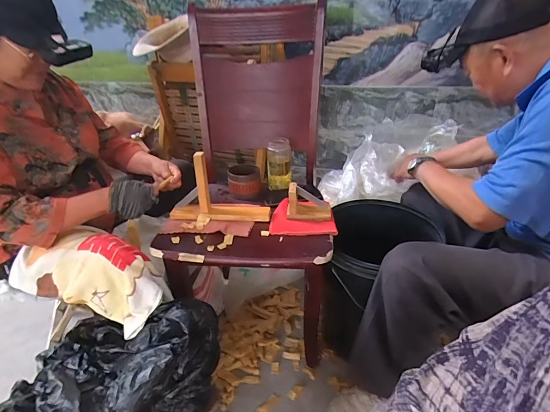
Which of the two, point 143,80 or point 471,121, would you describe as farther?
point 143,80

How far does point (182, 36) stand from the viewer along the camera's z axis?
137.9 centimetres

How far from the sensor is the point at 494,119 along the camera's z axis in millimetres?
1417

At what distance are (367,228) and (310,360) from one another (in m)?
0.439

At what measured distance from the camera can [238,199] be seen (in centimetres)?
102.1

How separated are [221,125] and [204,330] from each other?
2.025ft

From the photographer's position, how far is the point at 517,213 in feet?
2.164

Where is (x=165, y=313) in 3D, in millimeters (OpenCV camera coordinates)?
(-239, 234, 746)

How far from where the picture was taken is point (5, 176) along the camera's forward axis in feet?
2.471

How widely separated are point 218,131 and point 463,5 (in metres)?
1.000

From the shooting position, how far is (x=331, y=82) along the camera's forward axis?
5.112 ft

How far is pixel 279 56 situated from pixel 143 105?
83.0cm

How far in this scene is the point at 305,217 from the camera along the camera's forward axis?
88.2 centimetres

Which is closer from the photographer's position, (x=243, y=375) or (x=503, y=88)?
(x=503, y=88)

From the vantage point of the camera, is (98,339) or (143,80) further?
(143,80)

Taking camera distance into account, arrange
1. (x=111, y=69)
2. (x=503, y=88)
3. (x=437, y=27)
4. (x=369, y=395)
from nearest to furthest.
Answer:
(x=503, y=88) → (x=369, y=395) → (x=437, y=27) → (x=111, y=69)

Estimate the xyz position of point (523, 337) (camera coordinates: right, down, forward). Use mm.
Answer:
(166, 88, 228)

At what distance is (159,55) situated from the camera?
1.541 m

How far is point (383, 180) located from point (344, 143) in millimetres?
577

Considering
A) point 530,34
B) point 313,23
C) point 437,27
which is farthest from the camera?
point 437,27

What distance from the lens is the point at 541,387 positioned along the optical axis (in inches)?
8.03

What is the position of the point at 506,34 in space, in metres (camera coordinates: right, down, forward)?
(0.462, -0.342, 0.682)

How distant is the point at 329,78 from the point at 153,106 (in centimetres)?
94.6
